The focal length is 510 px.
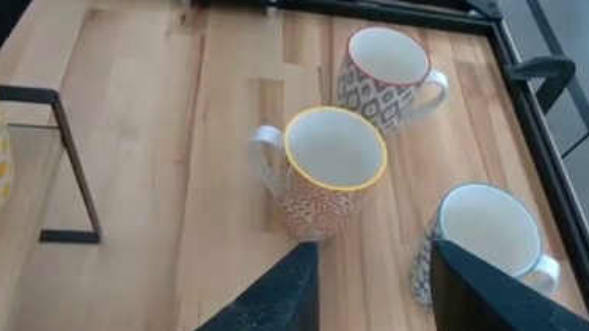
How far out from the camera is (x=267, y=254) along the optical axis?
46.5 cm

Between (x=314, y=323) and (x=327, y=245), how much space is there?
0.393 m

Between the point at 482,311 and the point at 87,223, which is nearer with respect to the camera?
the point at 482,311

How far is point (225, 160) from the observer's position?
0.521 m

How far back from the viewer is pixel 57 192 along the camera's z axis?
0.471 meters

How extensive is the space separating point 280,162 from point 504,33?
442mm

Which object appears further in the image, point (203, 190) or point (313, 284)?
point (203, 190)

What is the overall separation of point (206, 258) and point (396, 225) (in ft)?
0.614

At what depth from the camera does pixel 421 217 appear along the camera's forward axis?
518 millimetres

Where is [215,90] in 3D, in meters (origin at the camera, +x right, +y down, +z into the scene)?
(-0.085, -0.083, 0.577)

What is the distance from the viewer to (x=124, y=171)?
1.627 ft

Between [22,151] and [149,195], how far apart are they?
173 millimetres

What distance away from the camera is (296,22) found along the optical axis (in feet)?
2.205

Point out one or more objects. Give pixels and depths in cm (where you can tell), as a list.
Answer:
- patterned mug (382, 69): 50.4 cm
- yellow-rimmed mug (324, 170)

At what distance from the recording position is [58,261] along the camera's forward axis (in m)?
0.434

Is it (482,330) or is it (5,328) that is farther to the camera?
(5,328)

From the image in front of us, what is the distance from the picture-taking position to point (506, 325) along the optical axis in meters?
0.068

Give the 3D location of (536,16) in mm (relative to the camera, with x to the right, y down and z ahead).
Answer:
(1194, -736, 2450)
